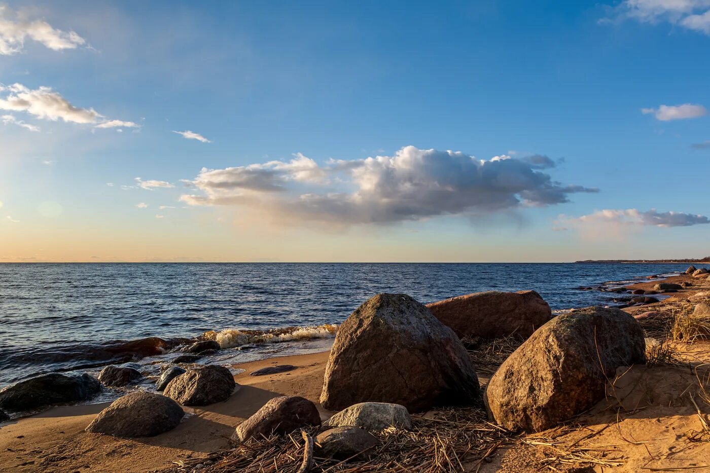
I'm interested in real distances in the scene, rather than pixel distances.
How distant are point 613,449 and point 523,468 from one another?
0.77 m

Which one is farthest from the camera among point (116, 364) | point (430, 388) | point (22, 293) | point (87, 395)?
point (22, 293)

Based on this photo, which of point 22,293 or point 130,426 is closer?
point 130,426

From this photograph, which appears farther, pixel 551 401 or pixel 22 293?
pixel 22 293

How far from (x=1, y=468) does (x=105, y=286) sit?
45138 mm

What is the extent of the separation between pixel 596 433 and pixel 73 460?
6.40 metres

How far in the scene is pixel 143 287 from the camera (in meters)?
42.6

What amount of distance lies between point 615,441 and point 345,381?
3.50 metres

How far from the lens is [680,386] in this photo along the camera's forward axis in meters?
3.90

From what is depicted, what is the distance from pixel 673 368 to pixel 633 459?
171cm

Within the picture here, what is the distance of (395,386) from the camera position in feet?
18.5

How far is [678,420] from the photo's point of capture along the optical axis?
3.47m

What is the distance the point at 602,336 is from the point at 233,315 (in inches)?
797

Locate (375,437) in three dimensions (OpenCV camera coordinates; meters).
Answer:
(0.21, 2.12, 4.13)

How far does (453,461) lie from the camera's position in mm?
3574

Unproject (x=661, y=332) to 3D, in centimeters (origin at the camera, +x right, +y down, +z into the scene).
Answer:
(651, 204, 833)

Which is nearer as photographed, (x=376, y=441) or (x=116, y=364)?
(x=376, y=441)

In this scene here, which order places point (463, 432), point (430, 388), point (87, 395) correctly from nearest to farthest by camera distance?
point (463, 432) → point (430, 388) → point (87, 395)

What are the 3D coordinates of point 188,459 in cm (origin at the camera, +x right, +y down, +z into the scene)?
(-199, 265, 467)

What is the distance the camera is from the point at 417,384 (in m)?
5.55

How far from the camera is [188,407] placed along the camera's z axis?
7266 millimetres

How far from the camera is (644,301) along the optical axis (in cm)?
2367

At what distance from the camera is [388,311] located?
6.00m
